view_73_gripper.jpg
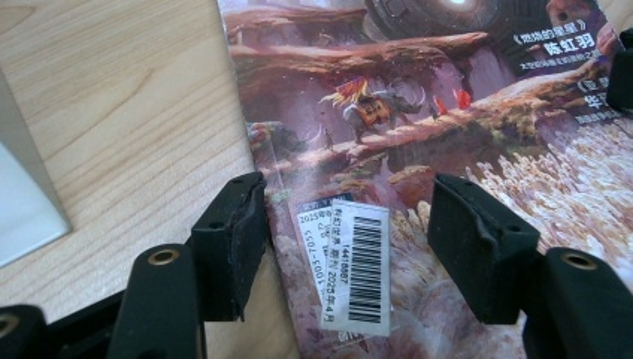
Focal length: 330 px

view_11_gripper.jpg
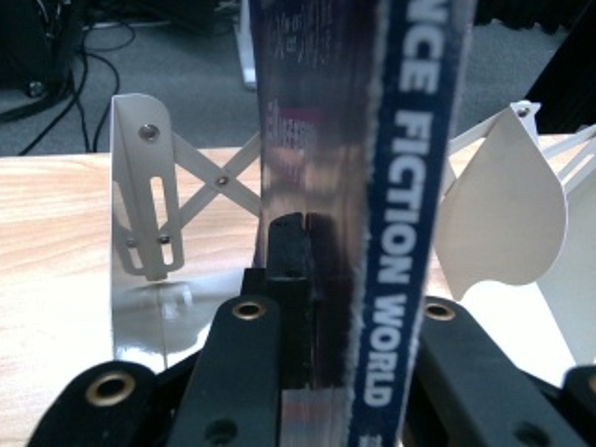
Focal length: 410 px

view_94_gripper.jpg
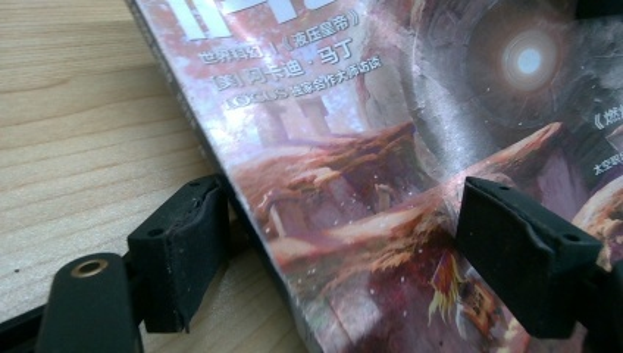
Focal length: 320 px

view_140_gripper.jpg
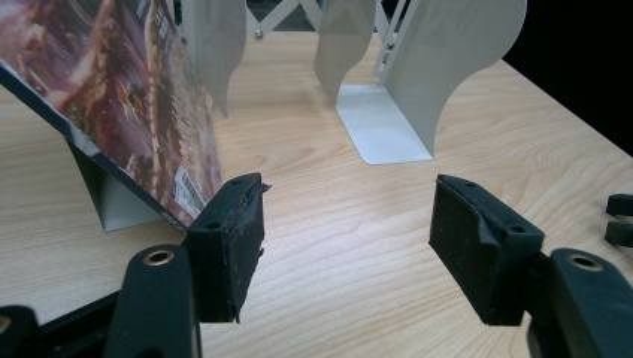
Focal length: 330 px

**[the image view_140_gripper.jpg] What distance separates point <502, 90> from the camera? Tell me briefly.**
Maybe 50.5 cm.

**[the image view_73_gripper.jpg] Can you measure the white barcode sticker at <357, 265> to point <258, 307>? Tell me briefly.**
3.4 cm

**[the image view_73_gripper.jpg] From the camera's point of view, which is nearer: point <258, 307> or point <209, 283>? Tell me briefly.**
Going with point <209, 283>.

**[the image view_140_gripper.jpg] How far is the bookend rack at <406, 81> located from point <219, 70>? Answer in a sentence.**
The distance is about 21.9 cm.

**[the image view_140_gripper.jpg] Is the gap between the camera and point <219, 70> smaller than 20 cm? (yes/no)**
no

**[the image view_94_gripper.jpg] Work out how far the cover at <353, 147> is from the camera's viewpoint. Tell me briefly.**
Somewhere near 9.4 cm.

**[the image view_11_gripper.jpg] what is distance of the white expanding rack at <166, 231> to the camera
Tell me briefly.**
Somewhere near 26.4 cm.

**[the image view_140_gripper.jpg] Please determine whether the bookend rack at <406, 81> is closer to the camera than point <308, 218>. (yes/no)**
no

